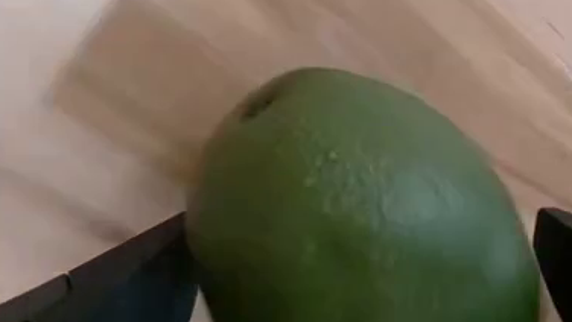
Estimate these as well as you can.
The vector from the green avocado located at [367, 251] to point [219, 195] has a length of 2.7 cm.
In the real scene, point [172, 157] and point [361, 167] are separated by 6.2 cm, point to point.
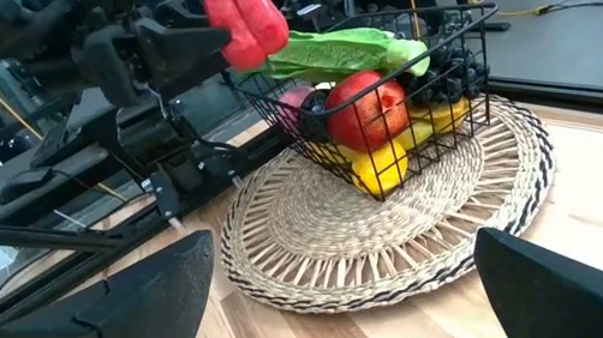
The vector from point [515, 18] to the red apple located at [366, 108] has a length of 304.3 cm.
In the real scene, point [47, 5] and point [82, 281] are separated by 37.2 cm, point to point.
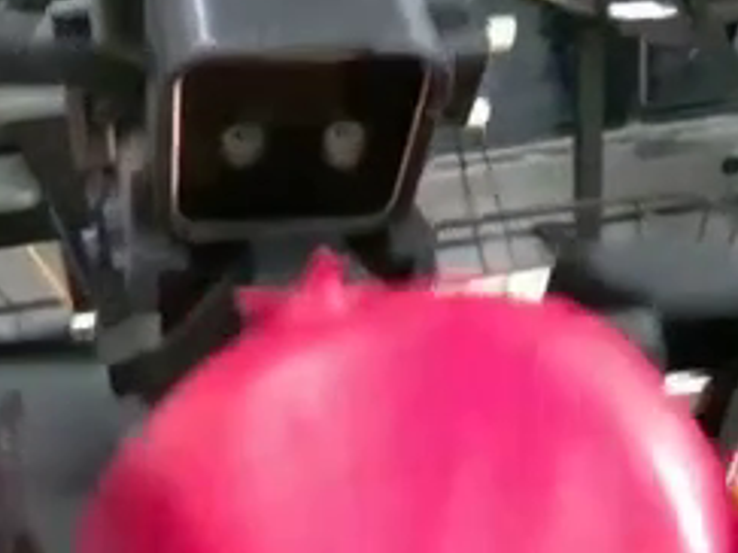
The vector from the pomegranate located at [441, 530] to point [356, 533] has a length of 0.8 cm.
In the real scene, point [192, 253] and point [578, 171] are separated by 253.6 cm, point to point.
